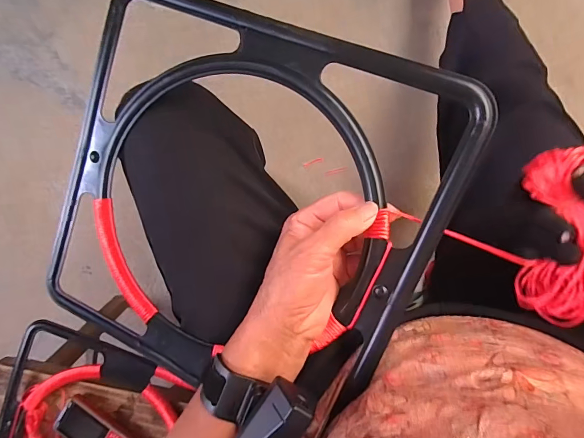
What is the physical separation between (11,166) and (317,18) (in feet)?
2.818

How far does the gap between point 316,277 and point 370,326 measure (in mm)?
67

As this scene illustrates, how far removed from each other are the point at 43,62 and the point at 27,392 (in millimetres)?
759

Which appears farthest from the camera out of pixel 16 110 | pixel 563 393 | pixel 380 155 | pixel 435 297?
pixel 16 110

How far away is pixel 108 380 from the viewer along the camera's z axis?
1.742 feet

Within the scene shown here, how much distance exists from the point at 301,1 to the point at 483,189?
60.7 cm

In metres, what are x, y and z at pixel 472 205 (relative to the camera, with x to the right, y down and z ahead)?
(0.215, -0.016, 0.456)

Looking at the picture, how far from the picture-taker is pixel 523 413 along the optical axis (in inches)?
8.31

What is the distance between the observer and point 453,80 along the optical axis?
26.2cm

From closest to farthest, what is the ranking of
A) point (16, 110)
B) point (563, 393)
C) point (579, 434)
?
1. point (579, 434)
2. point (563, 393)
3. point (16, 110)

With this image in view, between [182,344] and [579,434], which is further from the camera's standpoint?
[182,344]

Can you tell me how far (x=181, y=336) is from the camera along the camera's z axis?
1.158ft

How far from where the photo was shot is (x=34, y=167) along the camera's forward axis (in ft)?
3.123

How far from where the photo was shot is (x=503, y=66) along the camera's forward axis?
517mm

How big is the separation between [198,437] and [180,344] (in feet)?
0.302

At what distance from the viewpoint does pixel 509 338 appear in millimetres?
288

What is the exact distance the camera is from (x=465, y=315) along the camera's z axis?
338 mm

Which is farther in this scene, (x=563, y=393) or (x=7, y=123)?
(x=7, y=123)

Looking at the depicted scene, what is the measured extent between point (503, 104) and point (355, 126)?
29.1 centimetres

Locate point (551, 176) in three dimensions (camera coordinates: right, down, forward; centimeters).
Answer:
(19.5, -3.3, 28.9)

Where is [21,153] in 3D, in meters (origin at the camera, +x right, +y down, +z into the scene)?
(-0.702, -0.171, 0.927)

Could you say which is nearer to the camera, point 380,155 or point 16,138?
point 380,155

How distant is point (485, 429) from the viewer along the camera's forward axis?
20.6 cm
